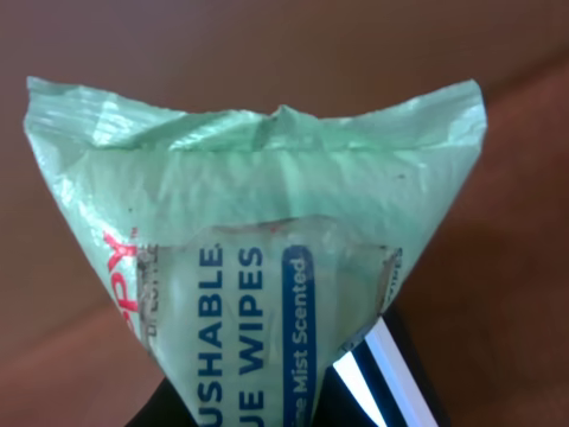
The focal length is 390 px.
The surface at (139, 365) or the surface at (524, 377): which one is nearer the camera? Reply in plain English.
From the camera's viewpoint, the closer of the surface at (139, 365) and the surface at (524, 377) is the surface at (524, 377).
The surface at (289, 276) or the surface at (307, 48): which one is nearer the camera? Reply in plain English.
From the camera's viewpoint, the closer of the surface at (289, 276) and the surface at (307, 48) is the surface at (289, 276).
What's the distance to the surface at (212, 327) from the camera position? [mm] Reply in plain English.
The surface at (212, 327) lies at roughly 64 millimeters from the camera.
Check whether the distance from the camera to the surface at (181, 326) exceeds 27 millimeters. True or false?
True
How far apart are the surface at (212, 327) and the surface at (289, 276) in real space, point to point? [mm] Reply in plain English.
The straight-line distance between the surface at (212, 327) and the surface at (289, 276) is 16 millimeters.
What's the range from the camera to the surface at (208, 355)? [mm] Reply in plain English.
The surface at (208, 355) has a depth from the camera of 62 millimeters.
